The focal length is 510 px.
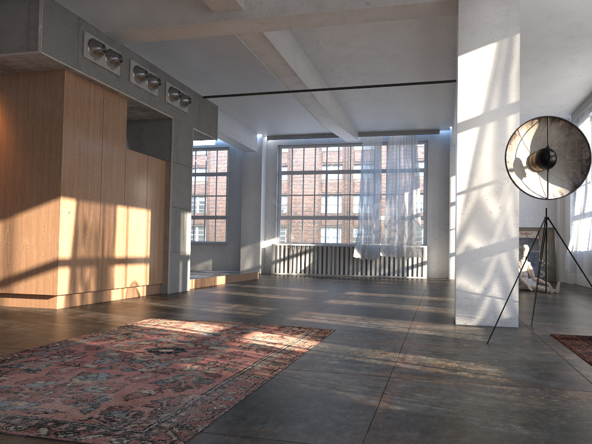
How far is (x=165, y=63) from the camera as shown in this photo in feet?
29.8

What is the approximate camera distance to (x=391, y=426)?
2.10 m

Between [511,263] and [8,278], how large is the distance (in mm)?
5503

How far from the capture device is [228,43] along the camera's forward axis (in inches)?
320

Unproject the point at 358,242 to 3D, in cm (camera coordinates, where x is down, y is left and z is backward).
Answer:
(25, -108, -1367)

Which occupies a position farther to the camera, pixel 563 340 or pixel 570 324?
pixel 570 324

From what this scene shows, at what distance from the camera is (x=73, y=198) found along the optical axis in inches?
234

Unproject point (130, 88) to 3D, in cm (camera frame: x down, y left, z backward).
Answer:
(-194, 250, -683)

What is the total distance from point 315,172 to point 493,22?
9.74m

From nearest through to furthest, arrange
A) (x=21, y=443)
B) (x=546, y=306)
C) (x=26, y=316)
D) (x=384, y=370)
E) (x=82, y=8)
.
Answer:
(x=21, y=443), (x=384, y=370), (x=26, y=316), (x=82, y=8), (x=546, y=306)

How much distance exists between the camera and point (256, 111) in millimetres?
12131

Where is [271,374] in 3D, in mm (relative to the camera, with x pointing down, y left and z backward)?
(807, 263, -2916)

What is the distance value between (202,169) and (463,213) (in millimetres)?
11642

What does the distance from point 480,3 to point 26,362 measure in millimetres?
5018

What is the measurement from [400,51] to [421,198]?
20.1 feet

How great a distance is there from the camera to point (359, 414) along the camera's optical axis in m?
2.24

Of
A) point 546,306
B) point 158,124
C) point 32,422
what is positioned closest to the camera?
point 32,422

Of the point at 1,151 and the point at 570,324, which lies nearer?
the point at 570,324

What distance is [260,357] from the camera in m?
3.35

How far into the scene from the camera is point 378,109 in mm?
11806

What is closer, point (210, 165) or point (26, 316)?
point (26, 316)

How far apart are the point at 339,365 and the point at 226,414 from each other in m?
1.12

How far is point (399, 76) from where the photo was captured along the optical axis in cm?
955
